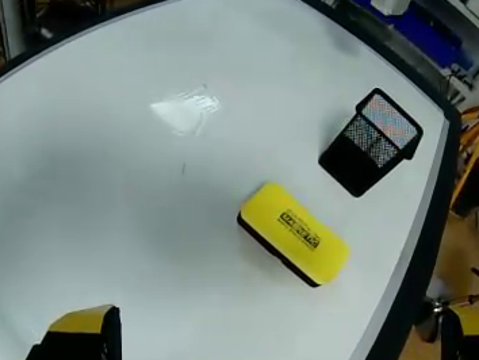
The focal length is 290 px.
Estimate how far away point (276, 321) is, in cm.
24.5
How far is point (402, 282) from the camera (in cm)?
31.7
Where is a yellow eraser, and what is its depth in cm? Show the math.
Location: (276, 219)
Edge pixels: (251, 197), (337, 273)
Size in pixels = sqrt((337 - 251)**2 + (273 - 197)**2) = 115 px
Actual size ~ 11.0 cm
Distance from the camera = focal length * actual size / size in pixels = 290 * 11.0 / 115 = 27.7 cm
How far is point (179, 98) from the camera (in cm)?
32.7
